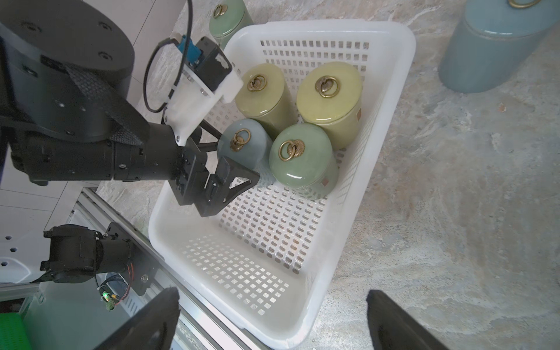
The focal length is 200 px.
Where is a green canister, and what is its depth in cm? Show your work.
Position in the image: (329, 92)
Edges: (297, 104), (361, 107)
Span in the image = √((361 - 297)² + (107 - 104)²) = 64 px
Real span ≈ 7.8 cm
Depth = focal length × real span / span in the image = 200 × 7.8 / 64 = 24.4 cm
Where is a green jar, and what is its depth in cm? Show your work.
Position in the image: (263, 99)
Edges: (245, 116), (287, 85)
Span in the image = √((287 - 245)² + (116 - 85)²) = 52 px
Real span ≈ 7.2 cm
Depth = focal length × real span / span in the image = 200 × 7.2 / 52 = 27.7 cm
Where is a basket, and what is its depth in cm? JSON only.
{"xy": [257, 257], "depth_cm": 33.3}
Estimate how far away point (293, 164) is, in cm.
24.0
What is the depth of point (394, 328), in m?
0.07
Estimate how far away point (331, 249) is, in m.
0.19
